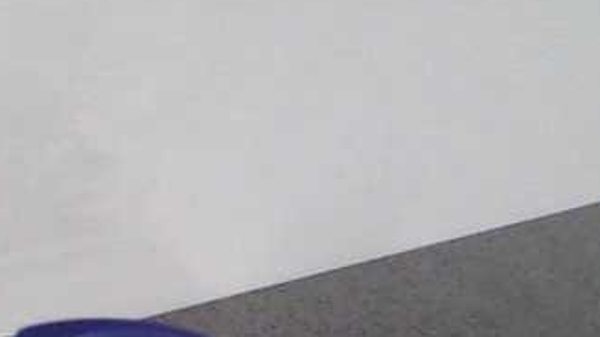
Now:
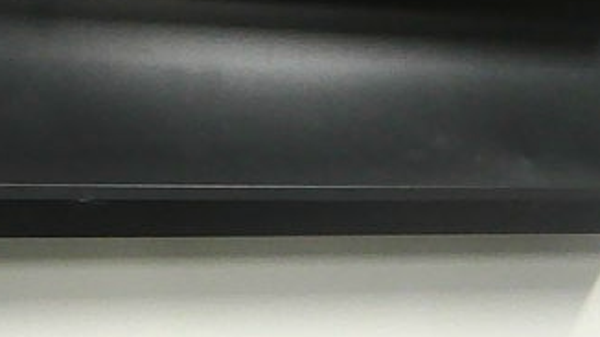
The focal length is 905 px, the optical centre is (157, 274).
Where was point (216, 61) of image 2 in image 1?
out of view
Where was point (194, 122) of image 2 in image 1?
out of view
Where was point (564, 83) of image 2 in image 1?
out of view
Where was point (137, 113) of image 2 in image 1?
out of view
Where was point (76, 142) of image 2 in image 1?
out of view
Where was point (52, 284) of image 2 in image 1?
out of view
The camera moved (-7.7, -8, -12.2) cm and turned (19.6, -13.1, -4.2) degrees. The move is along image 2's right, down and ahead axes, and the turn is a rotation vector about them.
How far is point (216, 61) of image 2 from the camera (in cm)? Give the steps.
Match in image 1: out of view, so can't triangulate
Depth ~ 39.3 cm
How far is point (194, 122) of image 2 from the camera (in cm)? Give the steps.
Match in image 1: out of view, so can't triangulate
Depth ~ 38.3 cm
